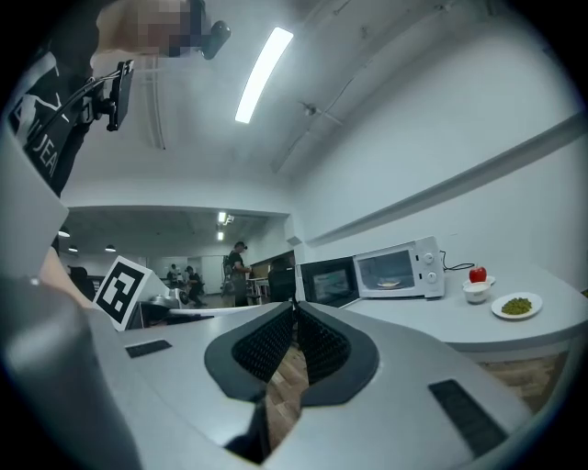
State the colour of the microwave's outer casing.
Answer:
The microwave's outer casing is white.
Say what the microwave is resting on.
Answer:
A white countertop
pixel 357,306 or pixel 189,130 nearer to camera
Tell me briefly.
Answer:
Of pixel 189,130 and pixel 357,306, the one nearer the lens is pixel 357,306.
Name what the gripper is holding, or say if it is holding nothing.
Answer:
Nothing
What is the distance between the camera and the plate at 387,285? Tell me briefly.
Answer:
The z-distance from the camera to the plate at 387,285 is 0.6 m.
